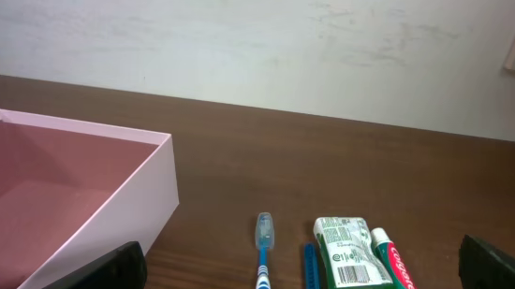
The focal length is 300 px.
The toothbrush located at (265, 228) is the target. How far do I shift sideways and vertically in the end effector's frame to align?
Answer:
Go 2.6 centimetres to the left and 13.1 centimetres down.
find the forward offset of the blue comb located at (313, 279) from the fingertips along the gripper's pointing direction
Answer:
About 12.7 centimetres, forward only.
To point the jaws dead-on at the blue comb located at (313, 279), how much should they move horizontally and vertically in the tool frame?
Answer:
In the gripper's frame, pointing the fingers straight at the blue comb located at (313, 279) calls for a shift of 2.0 centimetres to the right and 15.1 centimetres down.
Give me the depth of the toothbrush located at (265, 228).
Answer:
Roughly 30.6 centimetres from the viewpoint.
